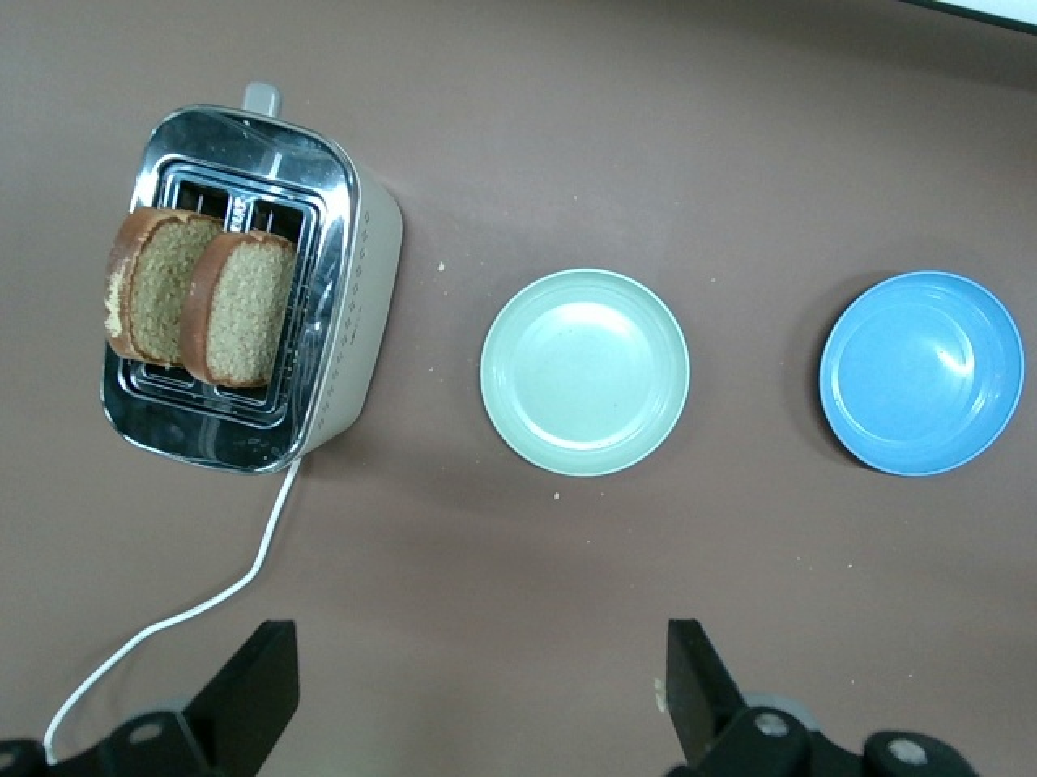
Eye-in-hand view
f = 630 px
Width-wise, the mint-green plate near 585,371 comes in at 19.8 cm.
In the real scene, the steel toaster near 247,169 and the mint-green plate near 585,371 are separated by 33.9 cm, point to point.
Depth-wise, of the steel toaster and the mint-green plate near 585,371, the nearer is the steel toaster.
